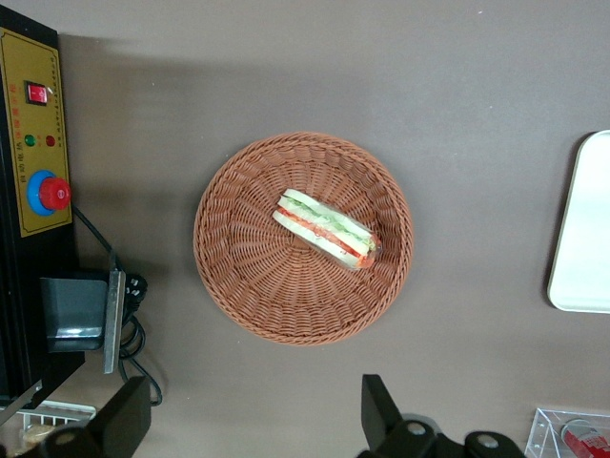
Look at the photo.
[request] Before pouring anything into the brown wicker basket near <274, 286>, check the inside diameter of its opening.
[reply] 272 mm
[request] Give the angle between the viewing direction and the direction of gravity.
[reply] 12 degrees
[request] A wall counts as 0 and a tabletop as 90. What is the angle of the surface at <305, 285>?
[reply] 88 degrees
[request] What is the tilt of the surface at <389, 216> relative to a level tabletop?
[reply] 63 degrees
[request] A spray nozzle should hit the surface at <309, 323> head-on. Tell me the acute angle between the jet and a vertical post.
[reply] 55 degrees
